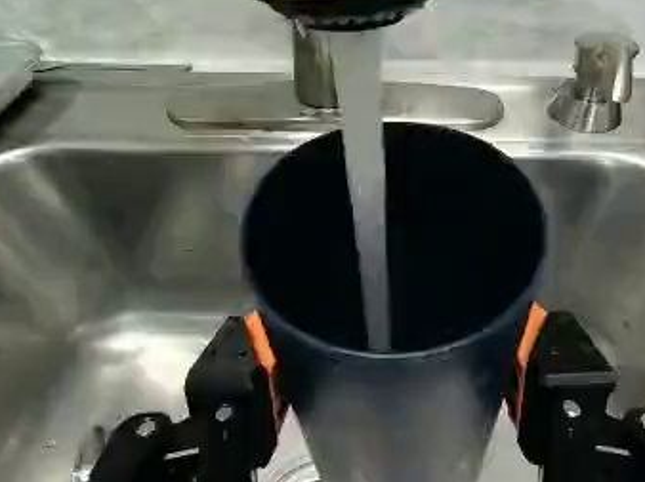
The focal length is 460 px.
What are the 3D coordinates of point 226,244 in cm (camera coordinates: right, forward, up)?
(-7.8, 39.5, -0.3)

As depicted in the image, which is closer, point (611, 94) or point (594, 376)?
point (594, 376)

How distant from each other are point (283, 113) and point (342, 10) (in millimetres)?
253

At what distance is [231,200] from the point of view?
1.193ft

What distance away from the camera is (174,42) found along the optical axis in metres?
0.41

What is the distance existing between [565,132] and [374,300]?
0.768 ft

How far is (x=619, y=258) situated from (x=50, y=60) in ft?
1.64

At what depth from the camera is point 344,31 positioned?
3.89 inches

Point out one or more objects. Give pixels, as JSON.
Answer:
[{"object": "cup", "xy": [388, 450]}]

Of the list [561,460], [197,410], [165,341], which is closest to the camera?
[561,460]

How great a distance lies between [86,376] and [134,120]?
0.23 meters

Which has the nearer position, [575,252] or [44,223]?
[575,252]

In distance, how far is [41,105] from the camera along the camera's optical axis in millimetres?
389

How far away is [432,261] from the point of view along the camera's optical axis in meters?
0.16

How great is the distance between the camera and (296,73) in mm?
327

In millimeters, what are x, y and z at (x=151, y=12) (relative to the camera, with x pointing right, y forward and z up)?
(-144, 400, 195)

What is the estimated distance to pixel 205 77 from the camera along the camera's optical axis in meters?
0.39

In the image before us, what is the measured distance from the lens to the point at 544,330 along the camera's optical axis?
12.6cm
